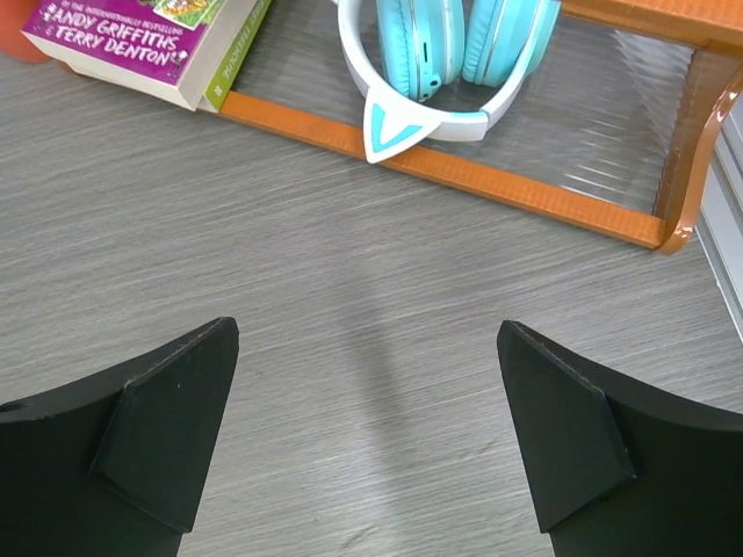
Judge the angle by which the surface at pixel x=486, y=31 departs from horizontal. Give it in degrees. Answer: 47°.
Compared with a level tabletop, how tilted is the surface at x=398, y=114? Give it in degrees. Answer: 9°.
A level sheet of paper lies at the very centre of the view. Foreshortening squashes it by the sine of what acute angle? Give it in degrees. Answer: 77°.
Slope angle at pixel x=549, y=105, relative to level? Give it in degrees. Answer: 0°.
